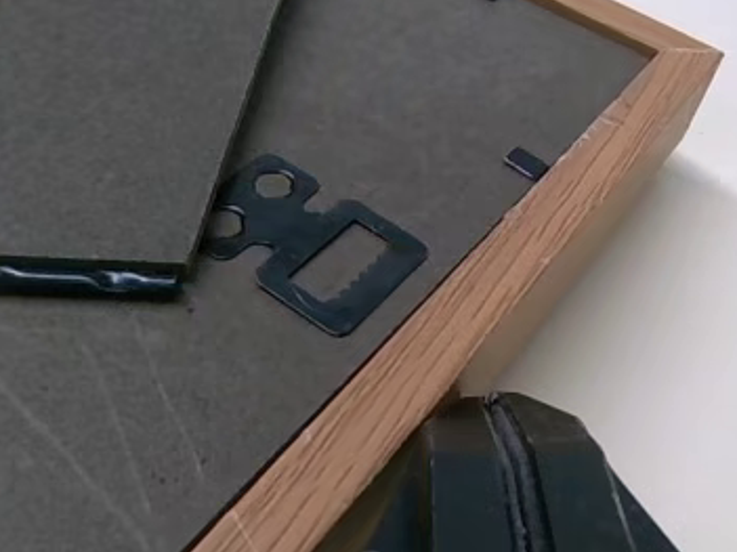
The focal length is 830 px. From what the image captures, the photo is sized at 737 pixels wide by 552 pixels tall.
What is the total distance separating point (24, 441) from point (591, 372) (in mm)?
83

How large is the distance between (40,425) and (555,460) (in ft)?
0.175

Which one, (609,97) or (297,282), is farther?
(609,97)

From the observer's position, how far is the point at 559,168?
0.119 metres

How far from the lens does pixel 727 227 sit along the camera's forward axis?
0.150 meters

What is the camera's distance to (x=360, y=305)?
3.97 inches

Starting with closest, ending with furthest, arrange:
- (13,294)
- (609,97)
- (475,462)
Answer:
(475,462) < (13,294) < (609,97)

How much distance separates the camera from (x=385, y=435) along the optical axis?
88mm

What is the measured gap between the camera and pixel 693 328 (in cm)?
13.4

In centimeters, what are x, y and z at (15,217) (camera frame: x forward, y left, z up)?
(10.3, 4.3, 0.7)

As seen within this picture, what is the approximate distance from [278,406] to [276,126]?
0.157 feet

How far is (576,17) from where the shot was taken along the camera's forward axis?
5.70 inches

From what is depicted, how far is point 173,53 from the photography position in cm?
12.2

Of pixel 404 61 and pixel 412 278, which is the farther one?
pixel 404 61

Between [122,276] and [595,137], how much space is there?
71mm

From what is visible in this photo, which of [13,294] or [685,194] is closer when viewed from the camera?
[13,294]

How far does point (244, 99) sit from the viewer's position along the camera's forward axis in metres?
0.119

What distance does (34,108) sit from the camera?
114 mm

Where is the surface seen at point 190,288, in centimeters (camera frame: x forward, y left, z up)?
(10.1, 2.1, -0.2)

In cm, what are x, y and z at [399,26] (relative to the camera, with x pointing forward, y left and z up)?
(14.0, -0.6, 4.1)

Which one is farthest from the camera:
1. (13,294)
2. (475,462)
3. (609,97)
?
(609,97)

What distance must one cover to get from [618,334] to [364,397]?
0.196 feet
